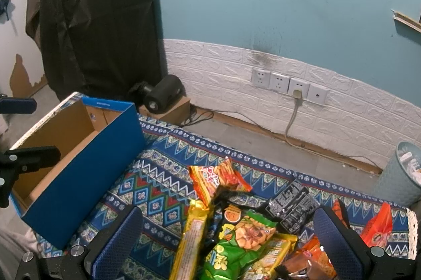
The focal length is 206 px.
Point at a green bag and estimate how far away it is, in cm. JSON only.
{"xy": [238, 254], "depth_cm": 24.0}
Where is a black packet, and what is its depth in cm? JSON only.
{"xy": [291, 206], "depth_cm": 31.7}
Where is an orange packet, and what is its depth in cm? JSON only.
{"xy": [218, 179], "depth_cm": 33.0}
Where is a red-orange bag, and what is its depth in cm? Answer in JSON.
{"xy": [379, 228], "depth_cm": 24.4}
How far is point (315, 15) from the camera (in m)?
0.570
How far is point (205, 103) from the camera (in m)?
1.098
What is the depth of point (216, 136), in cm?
102.7
